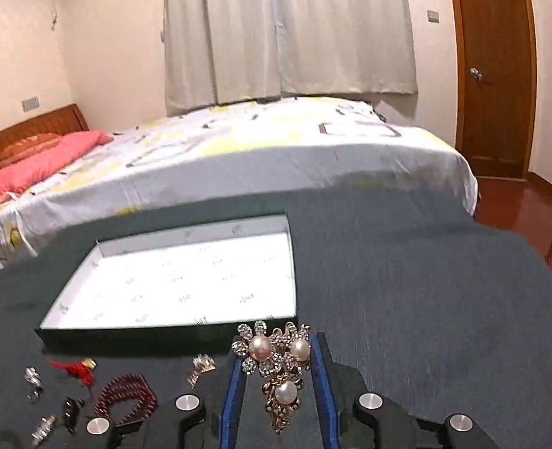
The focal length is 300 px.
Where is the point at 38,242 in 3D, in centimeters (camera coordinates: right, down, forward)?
(-78.5, 2.4, 76.5)

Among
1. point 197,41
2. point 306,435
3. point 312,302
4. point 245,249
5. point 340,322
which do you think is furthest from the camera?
point 197,41

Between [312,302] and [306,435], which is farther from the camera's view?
[312,302]

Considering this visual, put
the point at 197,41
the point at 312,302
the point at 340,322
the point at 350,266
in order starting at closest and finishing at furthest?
the point at 340,322 → the point at 312,302 → the point at 350,266 → the point at 197,41

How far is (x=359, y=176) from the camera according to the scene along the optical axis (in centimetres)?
63.2

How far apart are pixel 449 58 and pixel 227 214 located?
2096 millimetres

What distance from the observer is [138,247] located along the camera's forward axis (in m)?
0.458

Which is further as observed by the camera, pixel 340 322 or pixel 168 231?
pixel 168 231

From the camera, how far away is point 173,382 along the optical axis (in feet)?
0.784

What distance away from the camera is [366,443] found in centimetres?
5.5

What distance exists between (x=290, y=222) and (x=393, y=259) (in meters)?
0.184

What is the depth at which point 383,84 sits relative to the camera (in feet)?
5.764

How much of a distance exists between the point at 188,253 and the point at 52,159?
1.344 meters

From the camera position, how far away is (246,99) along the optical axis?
6.209ft

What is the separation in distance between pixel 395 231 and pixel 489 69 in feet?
7.272

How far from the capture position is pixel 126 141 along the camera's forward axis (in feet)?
4.659

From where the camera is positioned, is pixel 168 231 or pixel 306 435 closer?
pixel 306 435

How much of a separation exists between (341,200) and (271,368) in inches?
18.84

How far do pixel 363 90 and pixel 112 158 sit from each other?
5.034ft

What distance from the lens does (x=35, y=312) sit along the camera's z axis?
1.151ft

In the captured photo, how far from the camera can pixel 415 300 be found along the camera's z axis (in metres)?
0.294

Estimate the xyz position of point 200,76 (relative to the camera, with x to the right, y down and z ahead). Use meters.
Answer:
(-0.508, -1.025, 1.842)

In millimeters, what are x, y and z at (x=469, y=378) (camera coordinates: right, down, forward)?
(172, 128, 198)
